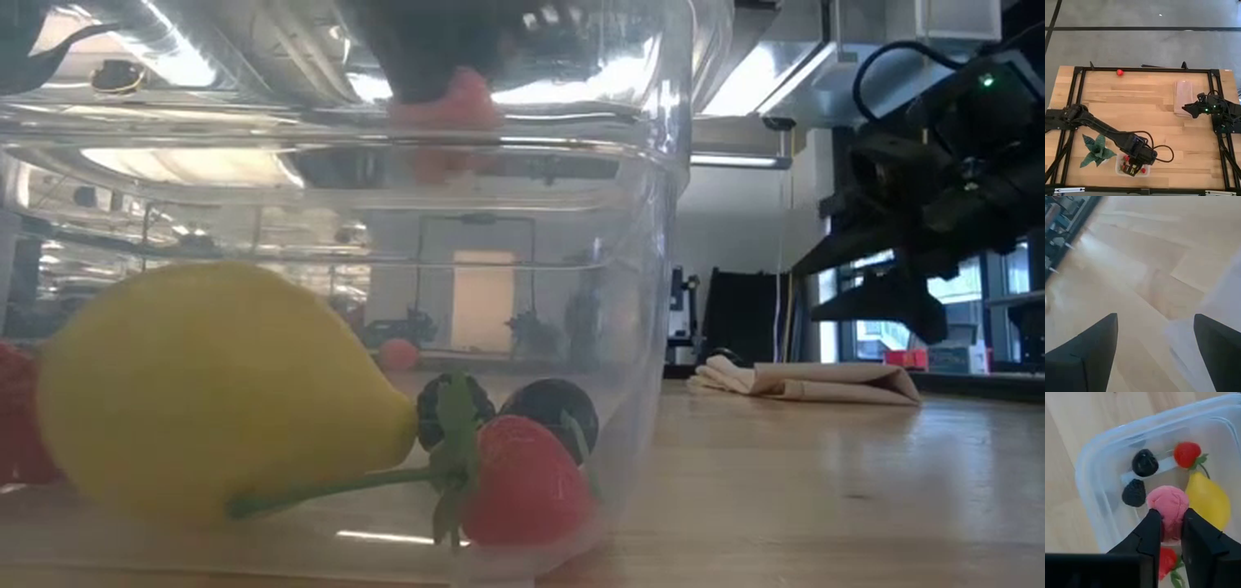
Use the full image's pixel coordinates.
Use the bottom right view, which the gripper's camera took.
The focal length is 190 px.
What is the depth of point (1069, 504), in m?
0.202
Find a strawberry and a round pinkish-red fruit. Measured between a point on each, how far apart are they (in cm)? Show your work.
Strawberry: at (1186, 454), depth ≈ 18.6 cm
Round pinkish-red fruit: at (1168, 507), depth ≈ 9.9 cm
Gap across the image ≈ 5.0 cm
Depth gap = 18.6 - 9.9 = 8.7 cm
Straight-line distance = √(gap across the image² + depth gap²) = √(5.0² + 8.7²) = 10.0 cm
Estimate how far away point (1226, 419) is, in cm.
19.5
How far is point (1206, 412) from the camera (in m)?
0.186
